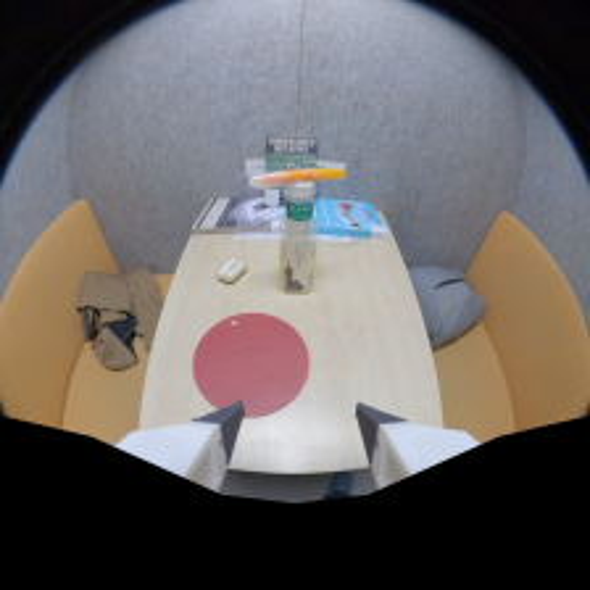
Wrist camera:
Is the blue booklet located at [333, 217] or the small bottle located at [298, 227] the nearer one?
The small bottle.
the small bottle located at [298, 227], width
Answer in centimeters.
Around 4.8 centimeters, I'd say.
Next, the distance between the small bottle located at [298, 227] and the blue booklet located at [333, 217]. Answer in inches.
About 12.0 inches apart.
